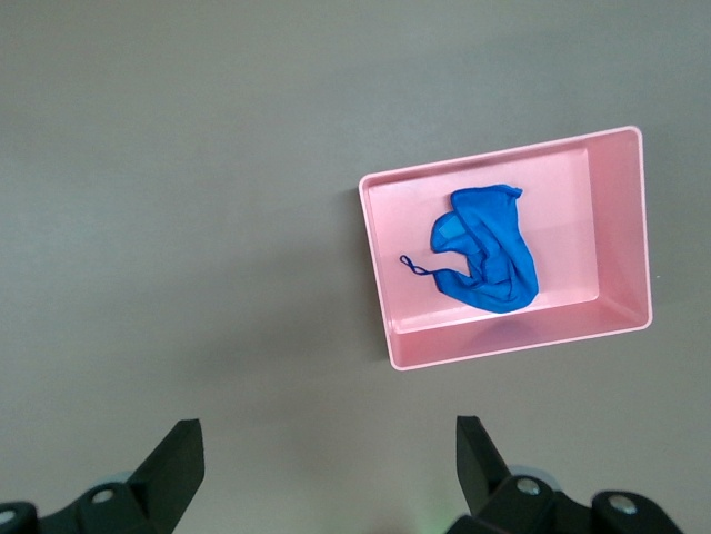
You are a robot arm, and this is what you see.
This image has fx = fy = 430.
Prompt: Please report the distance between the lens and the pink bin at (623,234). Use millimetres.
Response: 534

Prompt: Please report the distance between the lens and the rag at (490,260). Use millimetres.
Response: 573

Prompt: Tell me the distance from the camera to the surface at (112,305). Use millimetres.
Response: 625

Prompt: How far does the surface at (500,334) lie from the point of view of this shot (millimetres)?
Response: 571

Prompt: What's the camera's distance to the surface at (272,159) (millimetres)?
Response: 581

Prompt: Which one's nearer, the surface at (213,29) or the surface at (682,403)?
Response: surface at (213,29)

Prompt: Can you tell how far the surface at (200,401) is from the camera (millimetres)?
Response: 653

